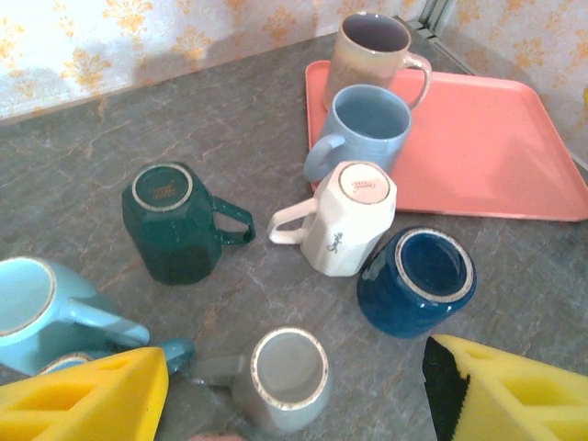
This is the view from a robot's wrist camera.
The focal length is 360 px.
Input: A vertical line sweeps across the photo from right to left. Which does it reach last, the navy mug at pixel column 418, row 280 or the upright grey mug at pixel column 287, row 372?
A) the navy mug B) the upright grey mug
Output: B)
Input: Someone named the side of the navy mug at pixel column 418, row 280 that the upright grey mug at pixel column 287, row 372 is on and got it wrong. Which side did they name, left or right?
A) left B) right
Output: B)
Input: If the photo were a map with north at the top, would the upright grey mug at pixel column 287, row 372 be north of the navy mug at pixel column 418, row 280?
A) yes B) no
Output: B)
